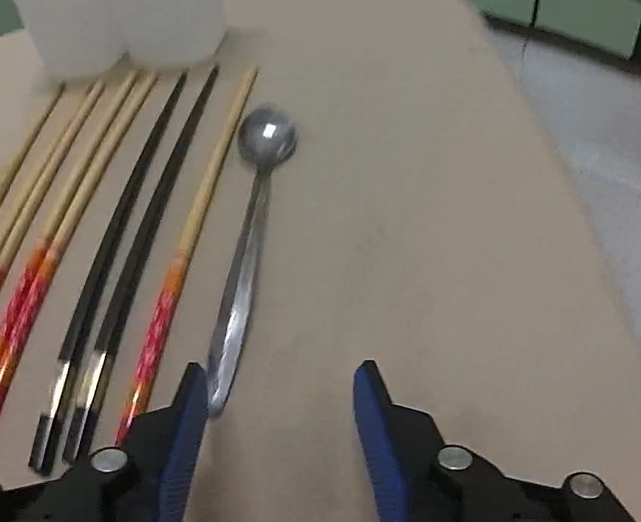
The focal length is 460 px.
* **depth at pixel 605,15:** 113.7 cm
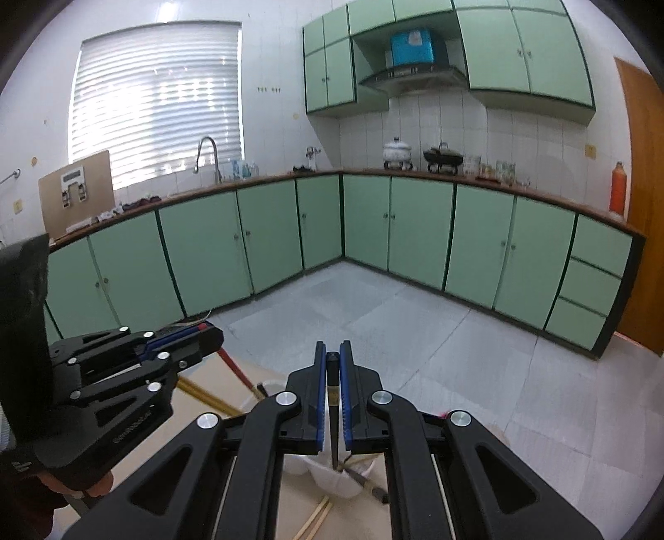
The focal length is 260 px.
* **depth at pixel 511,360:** 103.0 cm
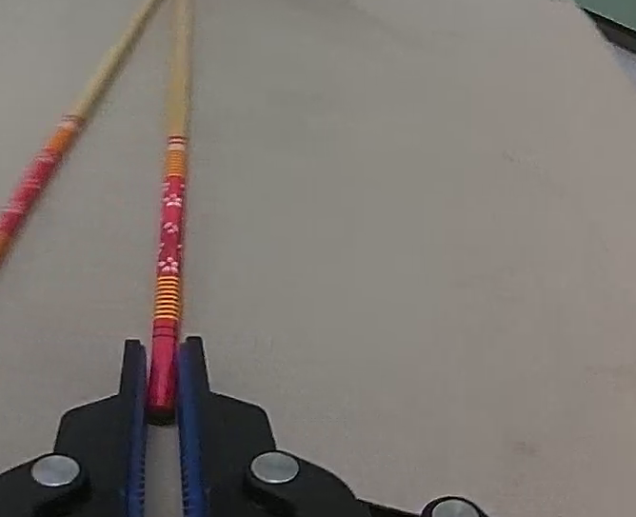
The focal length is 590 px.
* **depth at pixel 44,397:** 11.9 cm
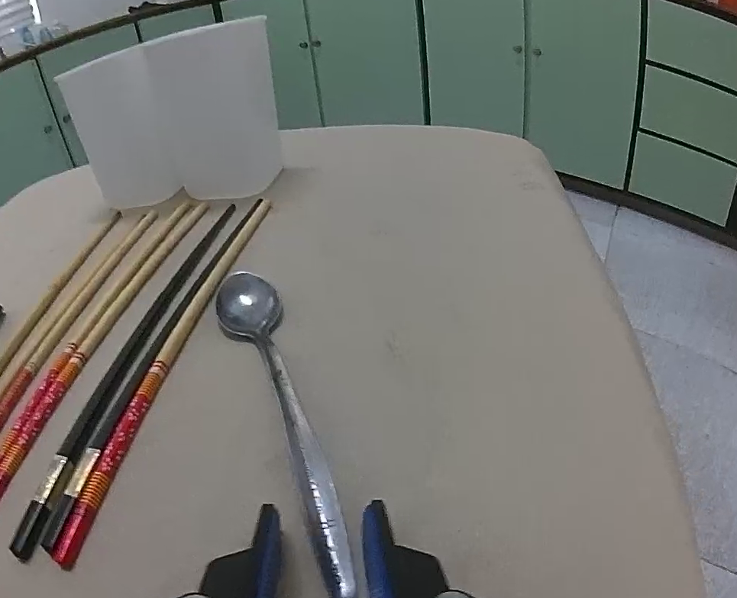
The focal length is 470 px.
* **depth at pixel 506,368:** 16.6 cm
